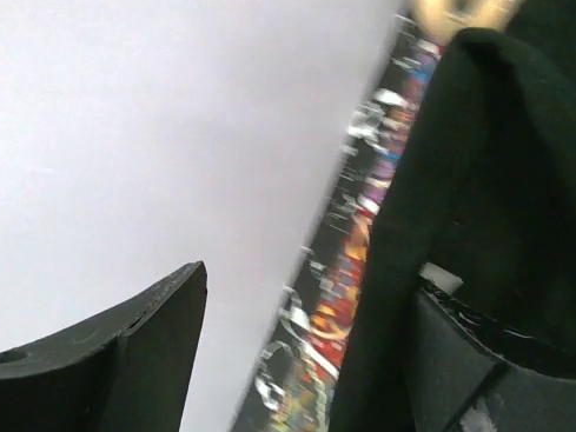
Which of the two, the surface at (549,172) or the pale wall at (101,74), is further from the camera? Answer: the pale wall at (101,74)
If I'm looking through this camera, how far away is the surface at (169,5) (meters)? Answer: roughly 0.235 metres
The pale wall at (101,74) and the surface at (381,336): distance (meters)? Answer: roughly 0.191 metres
